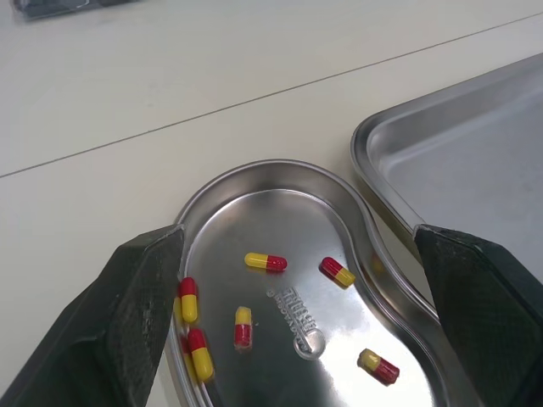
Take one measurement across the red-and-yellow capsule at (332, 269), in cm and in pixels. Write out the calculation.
True size ≈ 1.9 cm
Edge pixels: (322, 261), (351, 283)
Size in the image = √((351 - 322)² + (283 - 261)²) = 36 px
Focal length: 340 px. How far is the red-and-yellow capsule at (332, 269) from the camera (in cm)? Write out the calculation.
Distance = focal length × true size / size in the image = 340 × 1.9 / 36 = 17.9 cm
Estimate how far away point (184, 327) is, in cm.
15.7
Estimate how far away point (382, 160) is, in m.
0.227
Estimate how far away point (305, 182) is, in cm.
20.3
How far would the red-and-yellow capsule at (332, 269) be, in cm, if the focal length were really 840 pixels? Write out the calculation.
Distance = focal length × true size / size in the image = 840 × 1.9 / 36 = 44.3 cm
